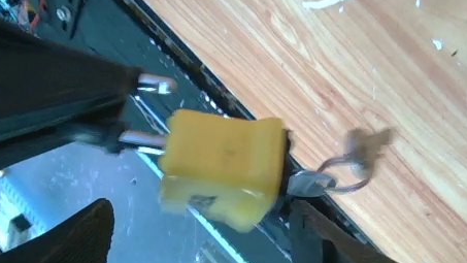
Q1. What distance is the small key @ (304,189) from the camera at, in inches? Reply in plain English.
A1. Along the camera's viewing axis, the small key @ (304,189) is 5.7 inches out.

Q2. Give the horizontal offset in the image from the fingertips to the small key @ (304,189). In inches, please. Reply in plain English.
A2. The side offset from the fingertips to the small key @ (304,189) works out to 1.3 inches to the right.

